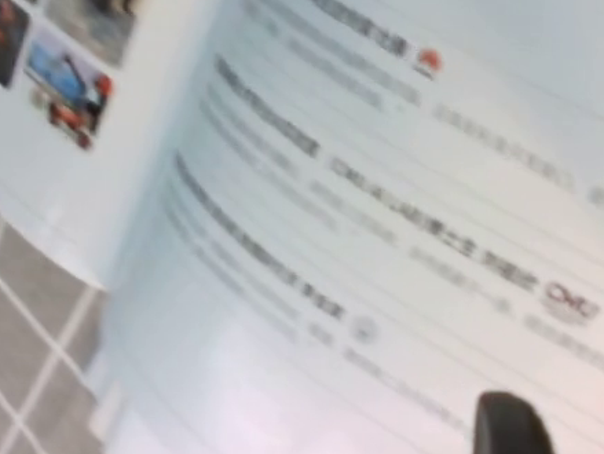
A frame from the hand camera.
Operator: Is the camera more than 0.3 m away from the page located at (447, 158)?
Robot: No.
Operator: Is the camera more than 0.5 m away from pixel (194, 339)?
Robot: No.
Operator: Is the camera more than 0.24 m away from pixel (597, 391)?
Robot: No.
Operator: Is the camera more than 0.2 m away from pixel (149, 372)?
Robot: Yes.
